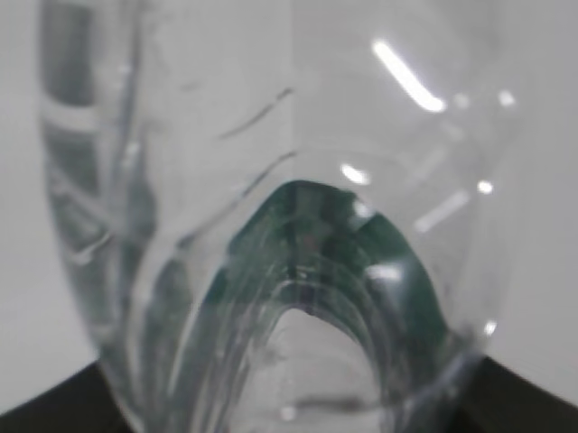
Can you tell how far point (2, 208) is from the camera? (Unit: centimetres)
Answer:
26.2
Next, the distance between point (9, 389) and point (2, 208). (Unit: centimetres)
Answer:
12.5
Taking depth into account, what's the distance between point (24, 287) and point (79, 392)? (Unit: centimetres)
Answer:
26.6
